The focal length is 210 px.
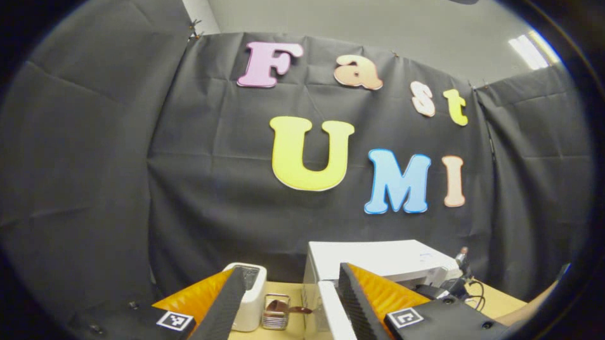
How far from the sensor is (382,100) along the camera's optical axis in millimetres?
895

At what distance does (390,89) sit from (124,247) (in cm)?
141.3

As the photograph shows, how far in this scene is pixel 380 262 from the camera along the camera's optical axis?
0.466m

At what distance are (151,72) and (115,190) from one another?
55.1 centimetres

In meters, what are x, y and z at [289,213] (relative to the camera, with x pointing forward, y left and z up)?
(0.771, 0.049, -0.192)

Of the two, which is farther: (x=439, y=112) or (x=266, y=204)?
(x=439, y=112)

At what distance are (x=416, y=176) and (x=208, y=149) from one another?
95.5 centimetres

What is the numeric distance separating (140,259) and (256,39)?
1.308 metres

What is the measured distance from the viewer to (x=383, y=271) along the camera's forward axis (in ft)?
1.336

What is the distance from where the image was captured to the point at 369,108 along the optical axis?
89.9 cm

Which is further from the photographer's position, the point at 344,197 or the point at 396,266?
the point at 344,197

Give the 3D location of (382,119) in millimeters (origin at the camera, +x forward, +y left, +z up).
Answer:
(884, -379, 272)

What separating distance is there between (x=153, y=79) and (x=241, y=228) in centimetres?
79.2

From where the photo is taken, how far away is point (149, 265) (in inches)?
22.27

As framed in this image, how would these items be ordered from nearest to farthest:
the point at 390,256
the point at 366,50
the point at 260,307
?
the point at 260,307, the point at 390,256, the point at 366,50

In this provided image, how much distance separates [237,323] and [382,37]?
8.081ft

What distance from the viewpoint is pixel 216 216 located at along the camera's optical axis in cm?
70.7

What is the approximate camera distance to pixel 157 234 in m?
0.644

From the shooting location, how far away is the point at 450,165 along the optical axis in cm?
92.5

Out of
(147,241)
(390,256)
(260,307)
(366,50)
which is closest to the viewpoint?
(260,307)

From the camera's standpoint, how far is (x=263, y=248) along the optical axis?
731 mm

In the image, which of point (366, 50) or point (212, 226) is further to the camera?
point (366, 50)

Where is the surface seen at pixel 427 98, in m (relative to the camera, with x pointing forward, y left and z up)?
(0.943, -0.728, 0.471)
